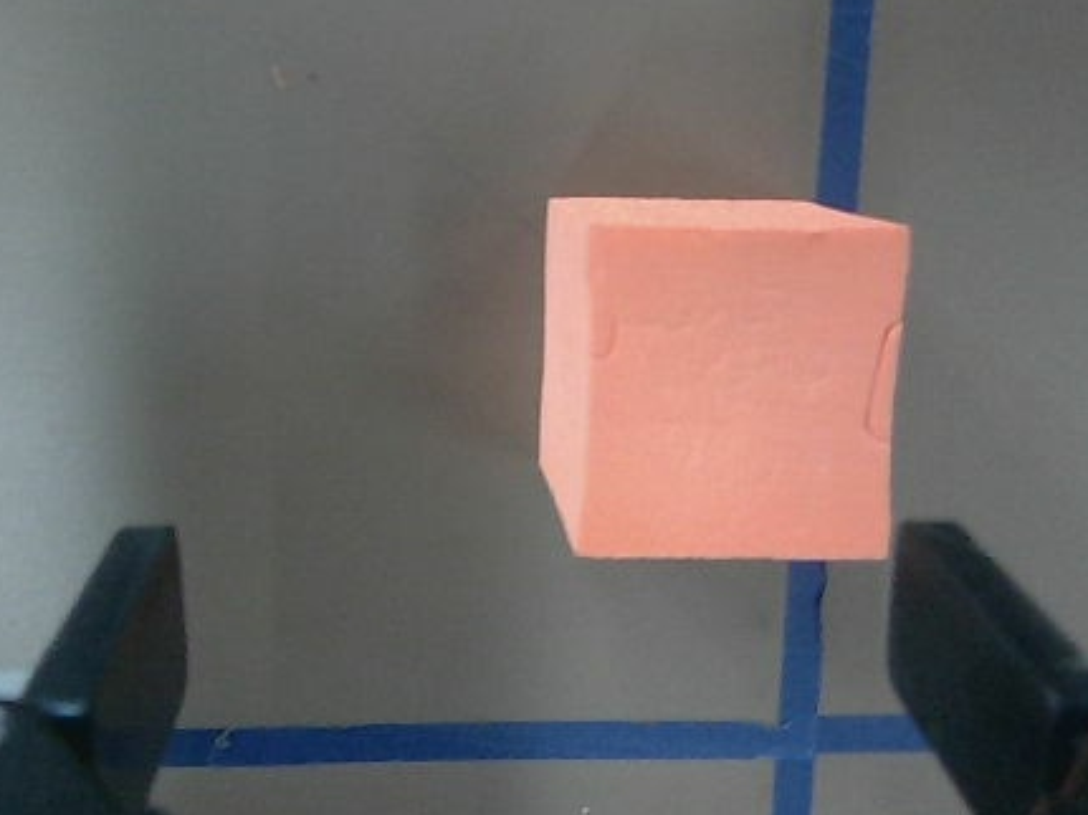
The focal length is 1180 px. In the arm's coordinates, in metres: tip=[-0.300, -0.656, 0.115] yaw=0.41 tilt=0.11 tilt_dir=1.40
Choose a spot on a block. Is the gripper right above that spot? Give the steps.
Block: pixel (722, 335)
Spot straight below the gripper: (479, 376)
Gap right in the image ≈ 0.041 m
Gap up in the image ≈ 0.019 m
Image right, in the arm's axes = (cos(yaw), sin(yaw)) = (cos(0.41), sin(0.41)) = (0.917, 0.399)
Image up, in the arm's axes = (-sin(yaw), cos(yaw)) = (-0.399, 0.917)
Move = gap right · image right + gap up · image up = 0.041 · (0.917, 0.399) + 0.019 · (-0.399, 0.917) = (0.030, 0.034) m
Target = tip + move = (-0.300, -0.656) + (0.030, 0.034) = (-0.270, -0.622) m
Distance to move = √(0.030² + 0.034²) = 0.045 m
Lined up (within 0.02 m)? 0.045 ≥ 0.02, so no
